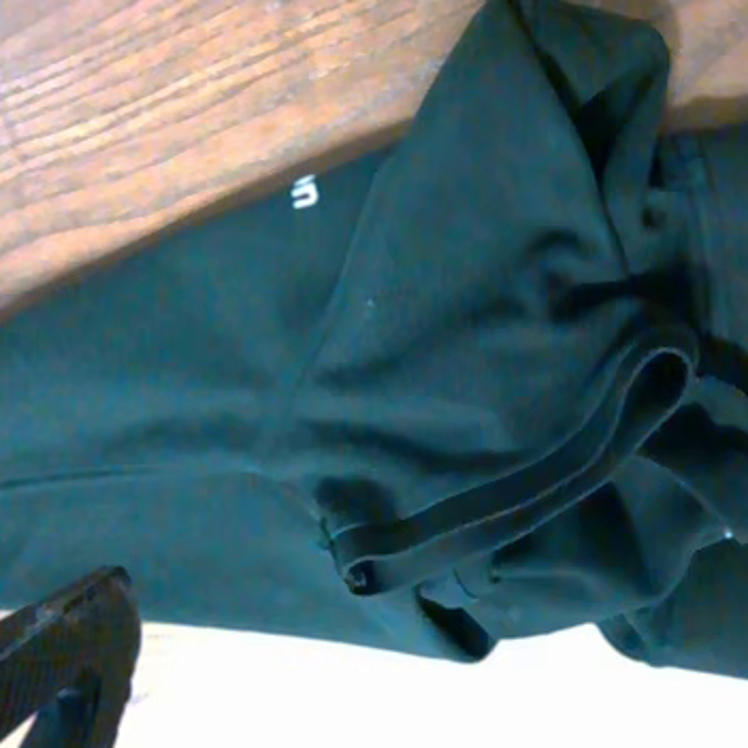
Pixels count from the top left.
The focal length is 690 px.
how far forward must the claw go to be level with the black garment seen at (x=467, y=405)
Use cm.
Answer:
To be level with the black garment, the gripper must still advance 14.9cm.
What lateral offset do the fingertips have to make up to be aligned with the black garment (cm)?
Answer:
The lateral shift required before the jaws line up with the black garment is 0.3cm left.
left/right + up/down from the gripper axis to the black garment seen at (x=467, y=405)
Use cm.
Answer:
To line the gripper up with the black garment seen at (x=467, y=405) in its own frame, it should move 0.3cm left and 4.5cm down.
